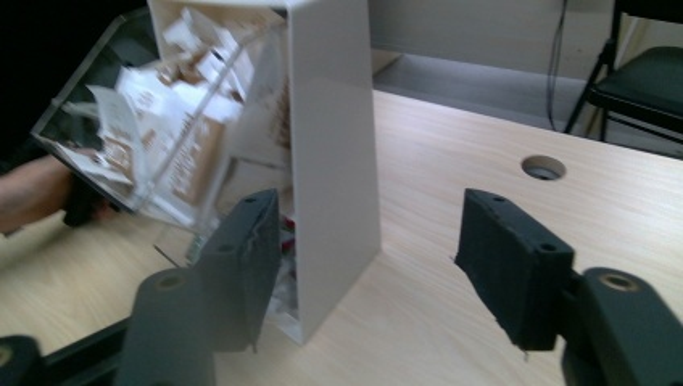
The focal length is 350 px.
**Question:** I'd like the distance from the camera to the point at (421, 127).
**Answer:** 52.2 cm

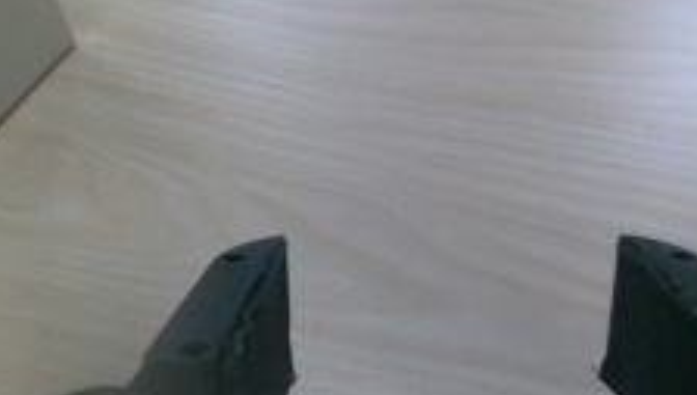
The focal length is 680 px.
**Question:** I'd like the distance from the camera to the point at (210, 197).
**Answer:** 21.4 cm

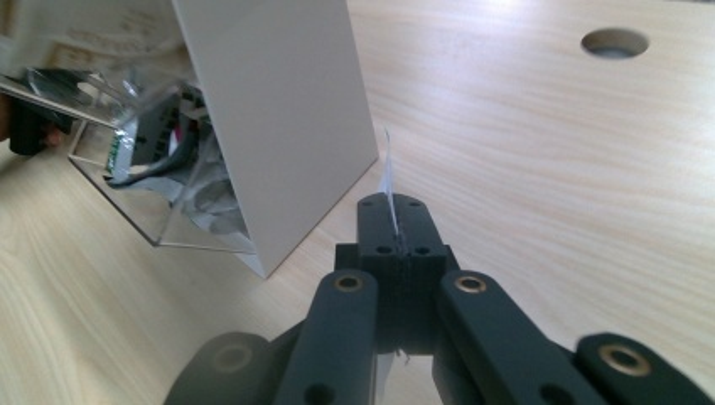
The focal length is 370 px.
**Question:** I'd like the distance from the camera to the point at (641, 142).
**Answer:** 24.6 cm

